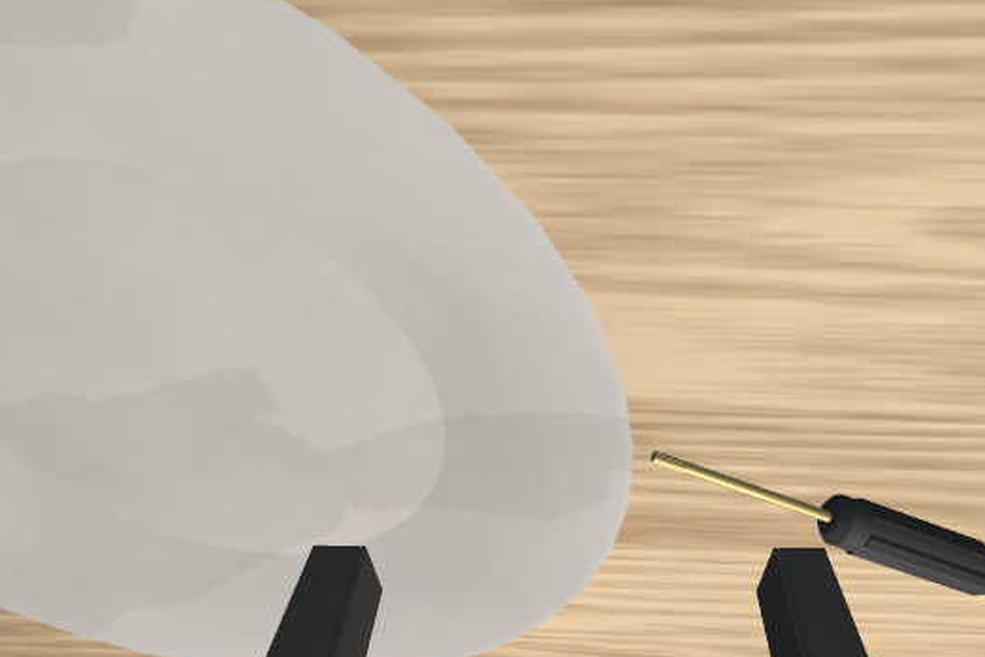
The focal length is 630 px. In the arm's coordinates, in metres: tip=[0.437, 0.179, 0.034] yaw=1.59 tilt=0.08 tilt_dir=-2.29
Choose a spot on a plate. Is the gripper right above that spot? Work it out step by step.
Plate: pixel (258, 322)
Going straight down, the gripper lands at: (584, 391)
Error right in the image ≈ -0.088 m
Error up in the image ≈ 0.004 m
Image right, in the arm's axes = (cos(yaw), sin(yaw)) = (cos(1.59), sin(1.59)) = (-0.019, 1.000)
Image up, in the arm's axes = (-sin(yaw), cos(yaw)) = (-1.000, -0.019)
Move = error right × image right + error up × image up = -0.088 × (-0.019, 1.000) + 0.004 × (-1.000, -0.019) = (-0.002, -0.088) m
Target = tip + move = (0.437, 0.179) + (-0.002, -0.088) = (0.435, 0.091) m
Distance to move = √((-0.002)² + (-0.088)²) = 0.088 m
Lined up (within 0.02 m)? 0.088 ≥ 0.02, so no
